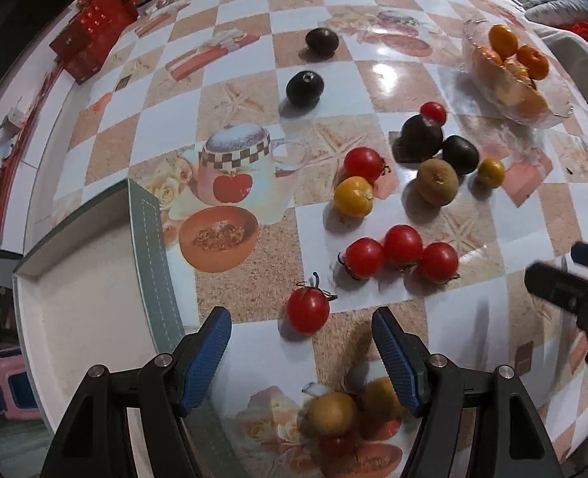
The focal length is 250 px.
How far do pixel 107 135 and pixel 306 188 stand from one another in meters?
0.21

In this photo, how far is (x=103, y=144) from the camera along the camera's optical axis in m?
0.18

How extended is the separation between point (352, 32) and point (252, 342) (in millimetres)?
274

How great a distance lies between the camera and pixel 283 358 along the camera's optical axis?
0.417 feet

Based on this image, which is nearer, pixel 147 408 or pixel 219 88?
pixel 147 408

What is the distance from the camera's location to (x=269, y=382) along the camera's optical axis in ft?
0.41

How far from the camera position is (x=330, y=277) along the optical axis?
134mm

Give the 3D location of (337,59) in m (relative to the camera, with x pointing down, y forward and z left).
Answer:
(-0.151, 0.168, -0.035)

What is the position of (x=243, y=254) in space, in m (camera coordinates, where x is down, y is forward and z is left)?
(0.009, 0.142, 0.029)

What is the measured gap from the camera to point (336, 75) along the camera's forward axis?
0.538 ft

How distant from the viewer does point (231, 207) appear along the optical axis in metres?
0.15

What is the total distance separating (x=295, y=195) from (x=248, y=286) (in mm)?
59

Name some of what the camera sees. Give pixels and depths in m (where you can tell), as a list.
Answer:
- white shallow tray (76, 293)
- small round red cherry tomato (308, 310): 0.116 m

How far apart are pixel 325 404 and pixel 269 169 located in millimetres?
137

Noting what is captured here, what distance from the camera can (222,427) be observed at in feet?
0.39

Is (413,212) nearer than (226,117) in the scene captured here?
Yes

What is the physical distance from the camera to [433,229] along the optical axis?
0.434ft

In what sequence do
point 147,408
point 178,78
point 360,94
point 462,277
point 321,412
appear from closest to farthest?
point 147,408, point 321,412, point 462,277, point 360,94, point 178,78
